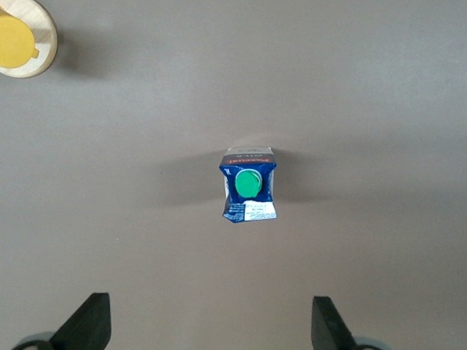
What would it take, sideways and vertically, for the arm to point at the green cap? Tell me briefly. Roughly 29 millimeters right and 48 millimeters up.
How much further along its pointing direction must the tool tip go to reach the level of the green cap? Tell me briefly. Approximately 252 millimeters.
